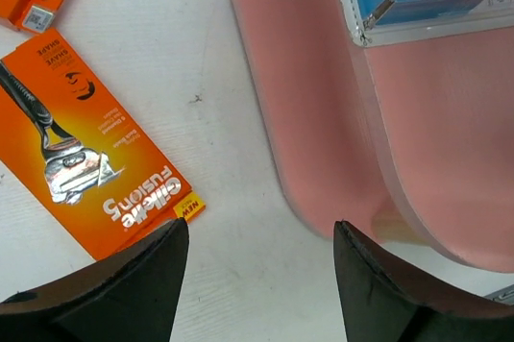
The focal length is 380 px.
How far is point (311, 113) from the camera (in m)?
0.372
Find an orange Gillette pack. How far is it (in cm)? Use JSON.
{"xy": [44, 115], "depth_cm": 30.2}
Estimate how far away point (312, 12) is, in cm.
37.7
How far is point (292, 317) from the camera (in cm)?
38.4
